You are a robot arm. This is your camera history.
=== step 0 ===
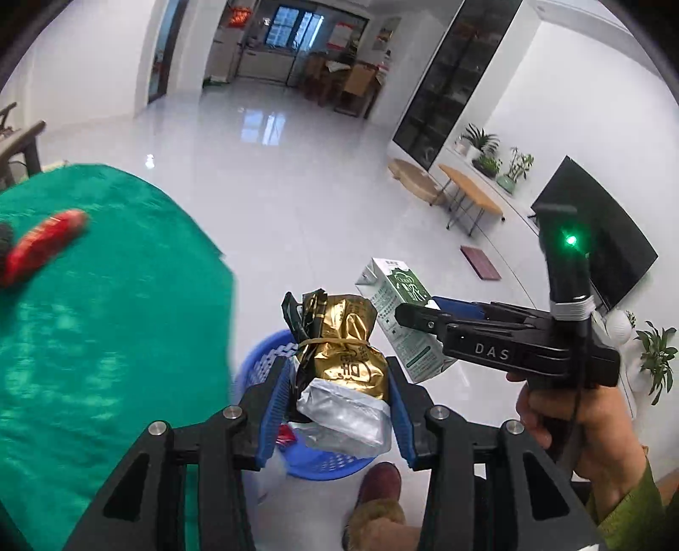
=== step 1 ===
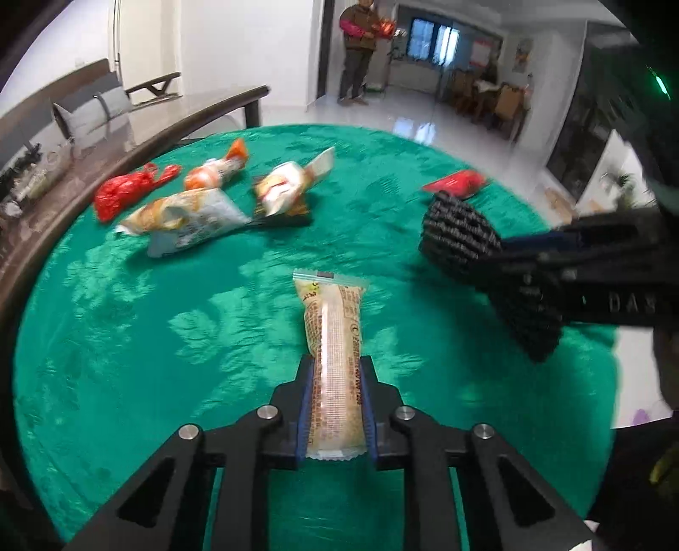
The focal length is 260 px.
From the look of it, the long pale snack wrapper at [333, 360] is 10.7 cm from the camera.
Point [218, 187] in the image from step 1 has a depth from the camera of 21.6 cm.
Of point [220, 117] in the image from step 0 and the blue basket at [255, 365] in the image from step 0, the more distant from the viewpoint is point [220, 117] in the image from step 0.
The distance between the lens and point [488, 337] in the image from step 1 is 15.5 cm.
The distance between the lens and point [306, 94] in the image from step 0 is 328.2 cm.
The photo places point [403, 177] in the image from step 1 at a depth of 28.5 cm.
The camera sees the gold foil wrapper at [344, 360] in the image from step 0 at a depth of 11.0 cm.
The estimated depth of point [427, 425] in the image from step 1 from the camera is 6.8 cm.
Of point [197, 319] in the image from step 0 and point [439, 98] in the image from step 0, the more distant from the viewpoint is point [439, 98] in the image from step 0.
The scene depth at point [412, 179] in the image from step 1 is 28.4 cm.
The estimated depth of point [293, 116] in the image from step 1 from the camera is 183.8 cm.
